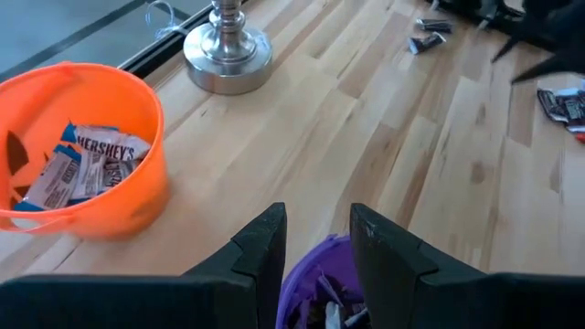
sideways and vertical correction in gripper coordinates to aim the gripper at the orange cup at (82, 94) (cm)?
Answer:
The gripper should go 21.5 centimetres to the left and 2.5 centimetres up.
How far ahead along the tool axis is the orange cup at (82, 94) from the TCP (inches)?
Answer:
Close to 7.5 inches.
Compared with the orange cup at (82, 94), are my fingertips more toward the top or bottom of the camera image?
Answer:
The fingertips are nearer the bottom of the camera image than the orange cup at (82, 94).
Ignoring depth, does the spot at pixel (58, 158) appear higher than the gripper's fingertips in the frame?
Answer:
Yes.
